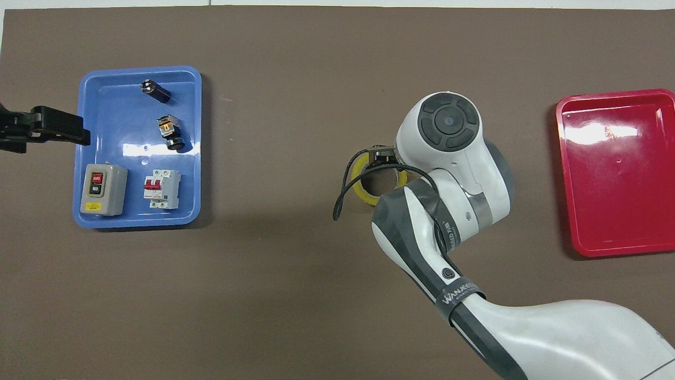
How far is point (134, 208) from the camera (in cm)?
85.1
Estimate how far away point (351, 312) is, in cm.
83.2
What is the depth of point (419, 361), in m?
0.82
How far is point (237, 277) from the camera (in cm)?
84.0
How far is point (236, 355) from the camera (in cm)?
81.6
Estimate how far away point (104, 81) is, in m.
0.87
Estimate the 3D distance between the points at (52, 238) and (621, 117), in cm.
122.9
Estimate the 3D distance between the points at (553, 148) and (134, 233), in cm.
89.6
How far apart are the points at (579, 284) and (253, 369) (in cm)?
68.9
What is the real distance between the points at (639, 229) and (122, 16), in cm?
121.1
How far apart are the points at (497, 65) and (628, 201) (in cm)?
39.6
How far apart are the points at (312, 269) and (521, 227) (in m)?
0.44
